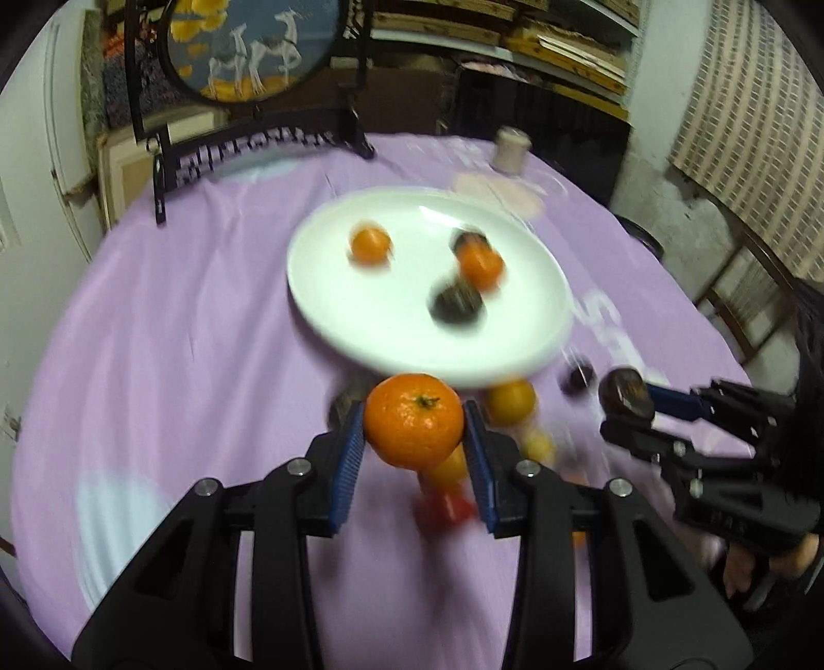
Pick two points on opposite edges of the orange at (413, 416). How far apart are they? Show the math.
Actual span ≈ 3.5 cm
Opposite edges: (413, 373), (413, 470)
Span in pixels = 470 - 373 = 97 px
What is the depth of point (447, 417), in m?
0.105
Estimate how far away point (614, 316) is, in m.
0.304
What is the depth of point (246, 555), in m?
0.114
